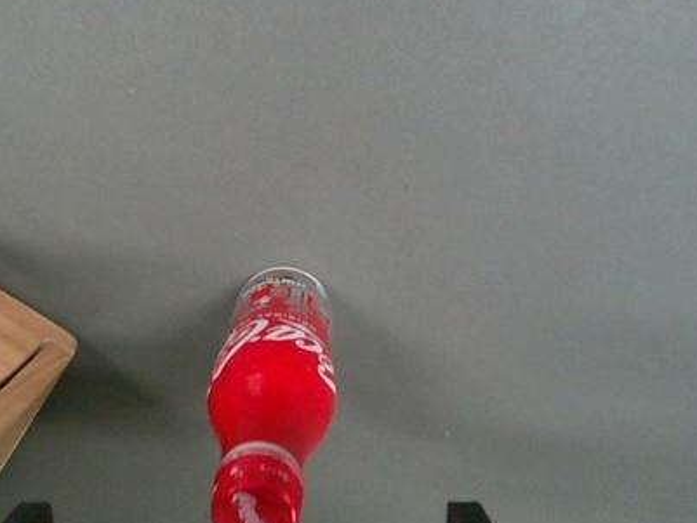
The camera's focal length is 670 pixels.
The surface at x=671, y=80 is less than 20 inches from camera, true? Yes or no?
Yes
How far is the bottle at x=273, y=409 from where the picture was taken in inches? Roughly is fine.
Approx. 9 inches
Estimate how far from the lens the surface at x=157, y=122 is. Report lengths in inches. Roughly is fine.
Approx. 13 inches
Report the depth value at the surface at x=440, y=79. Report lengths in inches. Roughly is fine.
Approx. 14 inches
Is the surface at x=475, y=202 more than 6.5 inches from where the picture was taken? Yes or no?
Yes
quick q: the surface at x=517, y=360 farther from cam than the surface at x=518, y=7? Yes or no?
Yes
